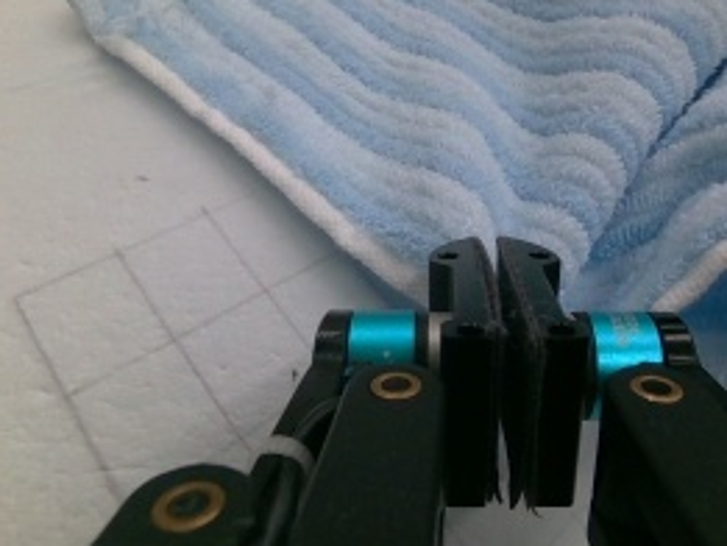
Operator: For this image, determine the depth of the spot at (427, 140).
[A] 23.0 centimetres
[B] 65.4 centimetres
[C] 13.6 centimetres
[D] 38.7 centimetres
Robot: [C]
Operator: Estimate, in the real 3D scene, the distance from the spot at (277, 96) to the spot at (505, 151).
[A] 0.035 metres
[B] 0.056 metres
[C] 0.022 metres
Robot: [B]
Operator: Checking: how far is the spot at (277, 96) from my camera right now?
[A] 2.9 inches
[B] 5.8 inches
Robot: [B]
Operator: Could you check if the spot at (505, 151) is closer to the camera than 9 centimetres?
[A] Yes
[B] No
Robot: [B]
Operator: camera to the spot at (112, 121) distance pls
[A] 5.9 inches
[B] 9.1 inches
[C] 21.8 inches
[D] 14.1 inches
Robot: [A]
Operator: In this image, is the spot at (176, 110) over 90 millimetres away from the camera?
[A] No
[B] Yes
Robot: [B]
